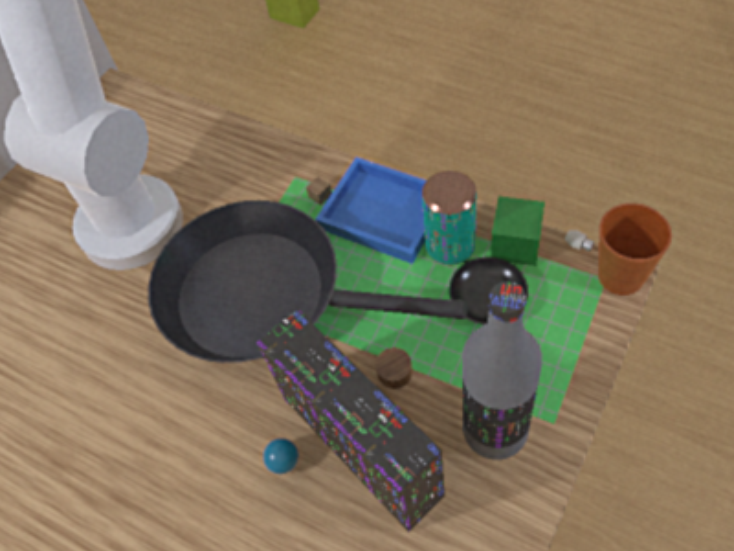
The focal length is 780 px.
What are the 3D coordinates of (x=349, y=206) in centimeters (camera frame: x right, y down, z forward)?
(-2.4, -9.6, 108.1)

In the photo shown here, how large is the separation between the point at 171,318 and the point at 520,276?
444 mm

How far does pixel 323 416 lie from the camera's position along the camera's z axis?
779mm

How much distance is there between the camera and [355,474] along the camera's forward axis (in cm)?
88.3

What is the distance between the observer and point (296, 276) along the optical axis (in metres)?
1.028

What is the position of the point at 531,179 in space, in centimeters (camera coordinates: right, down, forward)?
(48.2, -28.2, 225.1)

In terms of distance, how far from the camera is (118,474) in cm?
91.7

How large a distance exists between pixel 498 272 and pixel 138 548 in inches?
20.81

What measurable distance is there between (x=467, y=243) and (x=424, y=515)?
334 mm

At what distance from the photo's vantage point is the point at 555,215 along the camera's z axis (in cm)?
217.5

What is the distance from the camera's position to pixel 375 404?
76.5cm

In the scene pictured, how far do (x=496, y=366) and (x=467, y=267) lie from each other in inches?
12.09

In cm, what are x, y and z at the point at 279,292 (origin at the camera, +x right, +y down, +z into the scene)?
(-11.2, 2.2, 101.8)

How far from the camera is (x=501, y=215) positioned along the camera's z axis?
97.7cm

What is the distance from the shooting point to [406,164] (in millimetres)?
2328

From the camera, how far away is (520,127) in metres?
2.359
